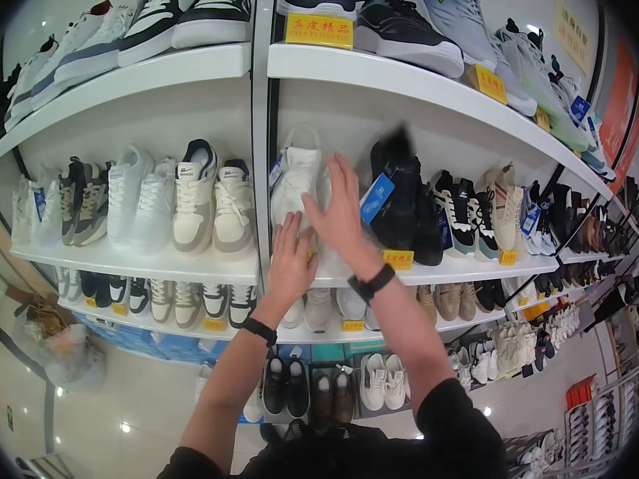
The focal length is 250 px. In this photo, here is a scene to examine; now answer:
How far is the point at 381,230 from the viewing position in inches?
20.25

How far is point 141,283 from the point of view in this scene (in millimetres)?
717

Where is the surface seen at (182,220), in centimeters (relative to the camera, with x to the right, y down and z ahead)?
(-28.2, -3.9, 44.9)

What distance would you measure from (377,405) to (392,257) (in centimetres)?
75.0

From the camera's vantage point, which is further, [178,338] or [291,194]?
[178,338]

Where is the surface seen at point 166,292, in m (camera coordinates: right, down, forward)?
(-0.528, 0.185, 0.716)

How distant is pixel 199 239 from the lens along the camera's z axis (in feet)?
1.54

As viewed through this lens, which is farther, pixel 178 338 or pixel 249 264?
pixel 178 338

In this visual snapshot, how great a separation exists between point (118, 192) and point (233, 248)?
329mm

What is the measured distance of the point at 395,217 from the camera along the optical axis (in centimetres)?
50.2

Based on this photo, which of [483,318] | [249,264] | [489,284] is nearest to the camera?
[249,264]

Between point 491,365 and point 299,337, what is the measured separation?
103.9cm

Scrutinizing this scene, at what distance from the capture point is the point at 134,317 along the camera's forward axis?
2.285ft

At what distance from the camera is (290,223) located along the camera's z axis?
454 millimetres

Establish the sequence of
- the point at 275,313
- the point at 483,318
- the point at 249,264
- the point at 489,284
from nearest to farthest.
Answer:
the point at 275,313
the point at 249,264
the point at 483,318
the point at 489,284

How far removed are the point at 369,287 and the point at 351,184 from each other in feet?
0.55

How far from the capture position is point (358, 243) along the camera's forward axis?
375 mm

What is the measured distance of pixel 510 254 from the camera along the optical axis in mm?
568

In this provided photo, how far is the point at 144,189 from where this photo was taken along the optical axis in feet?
1.51

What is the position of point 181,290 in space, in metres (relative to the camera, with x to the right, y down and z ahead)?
(-0.464, 0.173, 0.719)

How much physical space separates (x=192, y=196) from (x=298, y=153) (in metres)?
0.23

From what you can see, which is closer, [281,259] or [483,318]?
[281,259]

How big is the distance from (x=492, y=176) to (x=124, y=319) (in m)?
1.42
